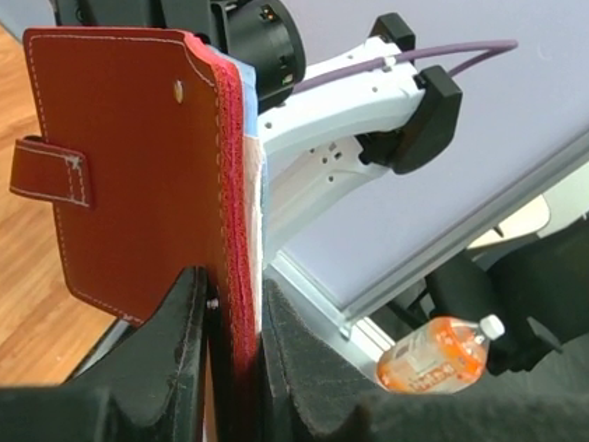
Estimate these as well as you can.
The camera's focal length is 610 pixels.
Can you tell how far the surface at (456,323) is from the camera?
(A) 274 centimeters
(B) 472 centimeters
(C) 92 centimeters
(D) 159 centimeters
C
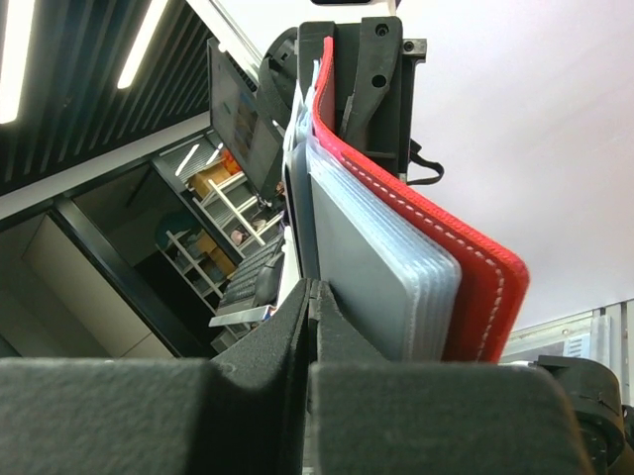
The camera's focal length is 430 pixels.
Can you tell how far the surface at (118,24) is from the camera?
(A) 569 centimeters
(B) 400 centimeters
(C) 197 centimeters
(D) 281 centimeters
D
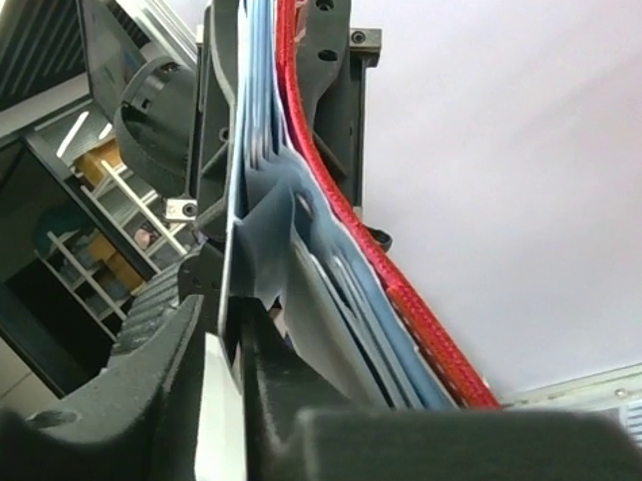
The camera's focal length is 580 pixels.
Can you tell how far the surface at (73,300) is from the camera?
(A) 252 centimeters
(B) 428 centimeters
B
